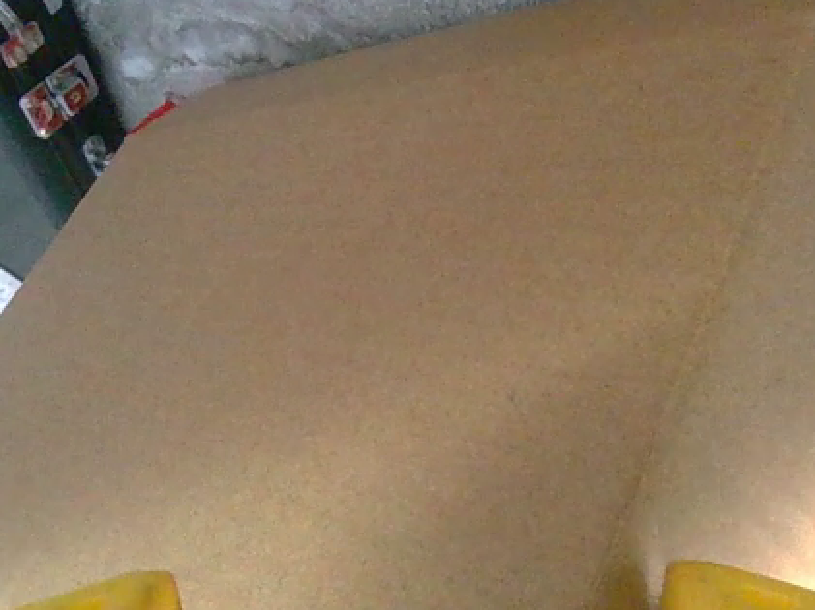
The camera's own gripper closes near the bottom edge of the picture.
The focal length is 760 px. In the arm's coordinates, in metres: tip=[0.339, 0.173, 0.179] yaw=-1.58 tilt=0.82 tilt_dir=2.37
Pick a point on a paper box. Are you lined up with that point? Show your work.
Paper box: pixel (372, 335)
Where the gripper would land, going straight down: (571, 379)
Offset right in the image ≈ -0.039 m
Offset up in the image ≈ -0.026 m, after correcting for the viewing angle (in raw pixels, the point is above the landing spot)
Image right, in the arm's axes = (cos(yaw), sin(yaw)) = (cos(-1.58), sin(-1.58)) = (-0.009, -1.000)
Image up, in the arm's axes = (-sin(yaw), cos(yaw)) = (1.000, -0.009)
Move = offset right * image right + offset up * image up = -0.039 * (-0.009, -1.000) + (-0.026) * (1.000, -0.009) = (-0.026, 0.039) m
New position = tip + move = (0.339, 0.173) + (-0.026, 0.039) = (0.313, 0.212) m
Length of the move = sqrt((-0.026)^2 + 0.039^2) = 0.047 m
Lined up (within 0.02 m)? 0.047 >= 0.02, so no
